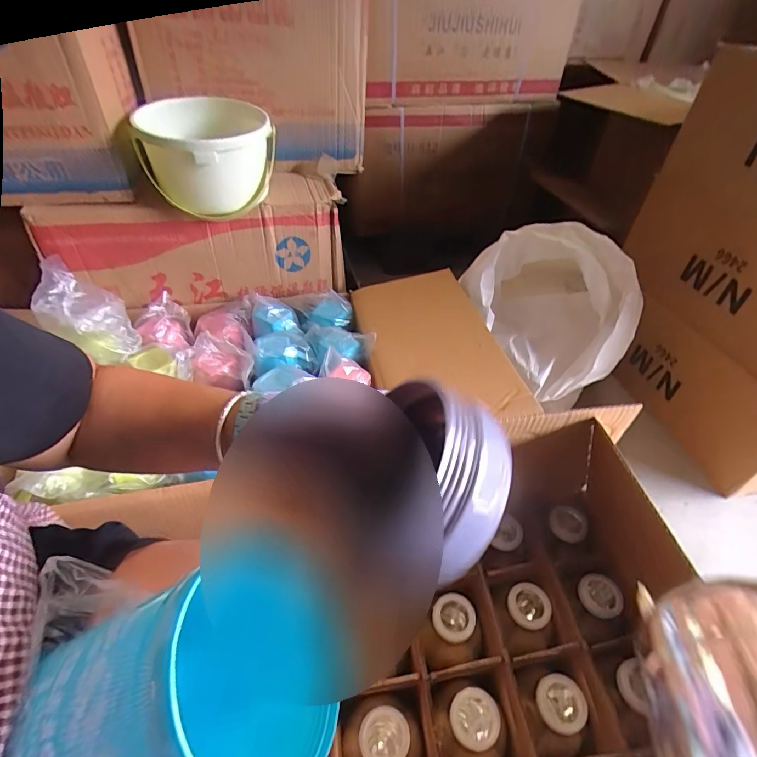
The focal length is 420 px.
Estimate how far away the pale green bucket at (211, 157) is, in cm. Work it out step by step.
Opposite edges: (131, 141), (275, 141)
True span ≈ 26.7 cm
Span in pixels = 275 - 131 = 144 px
Distance = focal length * true span / span in pixels = 420 * 26.7 / 144 = 77.9 cm
